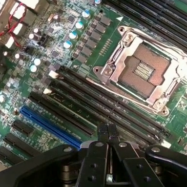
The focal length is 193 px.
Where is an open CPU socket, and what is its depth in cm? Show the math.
Location: (141, 70)
Opposite edges: (112, 53), (177, 87)
Size in the image = √((177 − 112)² + (87 − 53)²) = 73 px
Real size ≈ 8.3 cm
Depth = focal length × real size / size in the image = 193 × 8.3 / 73 = 21.9 cm
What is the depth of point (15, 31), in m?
0.220
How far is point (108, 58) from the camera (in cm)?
22.8
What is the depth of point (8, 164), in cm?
24.0
